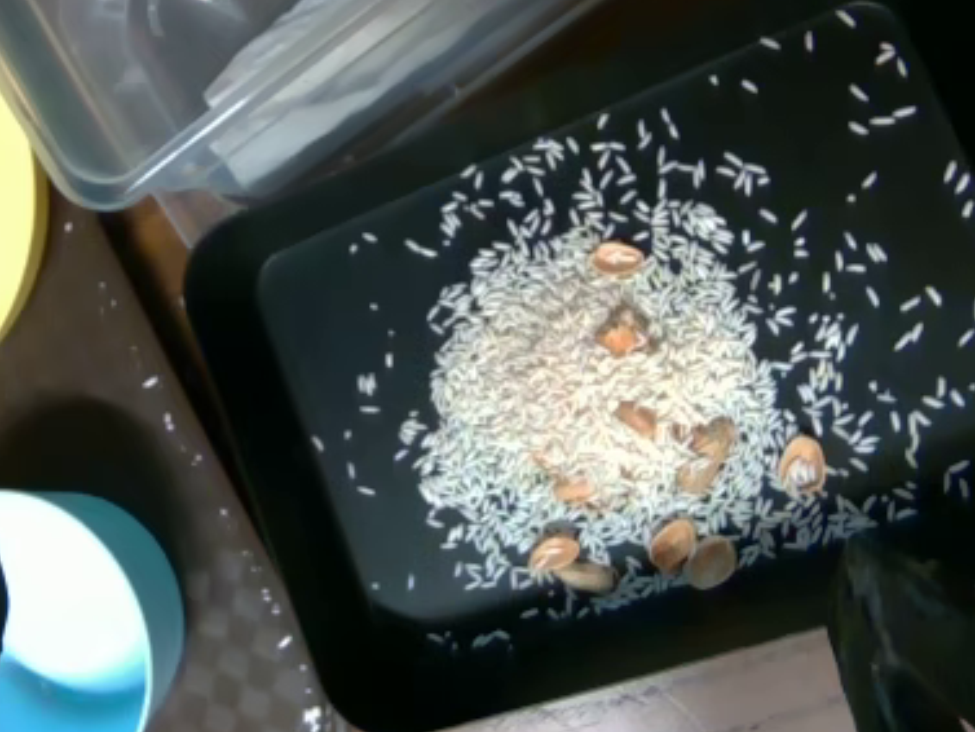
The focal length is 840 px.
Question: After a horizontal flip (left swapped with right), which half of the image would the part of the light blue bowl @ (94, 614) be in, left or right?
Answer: right

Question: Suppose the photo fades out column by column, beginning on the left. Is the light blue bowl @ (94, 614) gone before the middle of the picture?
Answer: yes

